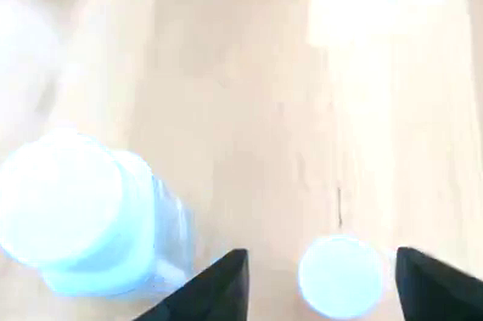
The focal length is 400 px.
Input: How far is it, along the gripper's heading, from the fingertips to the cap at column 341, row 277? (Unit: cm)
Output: 1.3 cm
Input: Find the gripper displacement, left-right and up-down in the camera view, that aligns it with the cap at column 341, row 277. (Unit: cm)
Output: right by 0.5 cm and down by 1.1 cm
